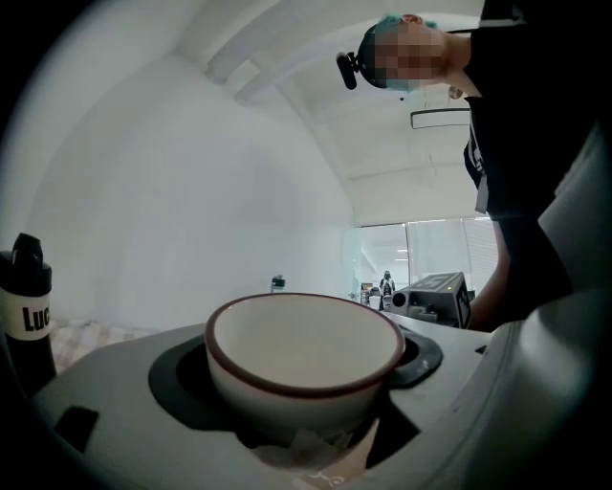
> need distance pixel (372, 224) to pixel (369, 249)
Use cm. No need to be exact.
50 centimetres
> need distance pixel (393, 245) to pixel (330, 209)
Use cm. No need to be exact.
179 centimetres
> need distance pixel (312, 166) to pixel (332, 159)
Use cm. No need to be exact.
75 centimetres
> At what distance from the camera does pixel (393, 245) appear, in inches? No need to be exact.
100 inches
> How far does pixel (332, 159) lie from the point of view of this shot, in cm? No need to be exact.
181 centimetres
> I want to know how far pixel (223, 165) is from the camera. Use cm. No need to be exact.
54 centimetres
